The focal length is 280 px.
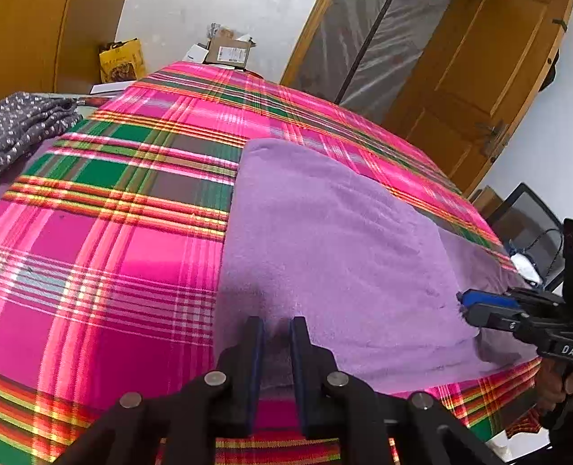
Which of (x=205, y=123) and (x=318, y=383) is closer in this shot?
(x=318, y=383)

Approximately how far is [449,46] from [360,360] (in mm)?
1880

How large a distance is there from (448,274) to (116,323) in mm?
250

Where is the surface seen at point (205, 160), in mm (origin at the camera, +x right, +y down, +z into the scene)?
(-74, -67, 239)

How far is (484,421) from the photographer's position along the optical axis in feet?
0.45

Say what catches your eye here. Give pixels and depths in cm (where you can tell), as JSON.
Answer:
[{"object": "wooden door", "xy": [483, 72]}, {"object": "pink plaid bed cover", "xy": [78, 252], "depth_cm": 12.5}, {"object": "chair", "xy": [528, 225]}, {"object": "purple fleece garment", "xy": [326, 243], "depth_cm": 17.7}, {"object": "grey dotted garment", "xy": [2, 135]}]

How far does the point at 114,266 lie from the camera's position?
13.0 centimetres

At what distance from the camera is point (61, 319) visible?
0.312 feet

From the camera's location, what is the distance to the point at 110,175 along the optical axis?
179mm

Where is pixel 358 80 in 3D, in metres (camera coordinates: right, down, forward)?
(0.491, -1.040, 1.624)

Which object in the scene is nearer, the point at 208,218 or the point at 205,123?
the point at 208,218

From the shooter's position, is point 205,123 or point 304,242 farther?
point 205,123

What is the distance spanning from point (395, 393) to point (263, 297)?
9.6 cm

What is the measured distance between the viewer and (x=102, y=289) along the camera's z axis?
117 mm

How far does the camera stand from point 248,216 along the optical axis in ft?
0.55

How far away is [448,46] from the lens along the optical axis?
46.86 inches

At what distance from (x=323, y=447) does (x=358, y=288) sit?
96mm

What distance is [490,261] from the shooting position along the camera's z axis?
1.031 feet
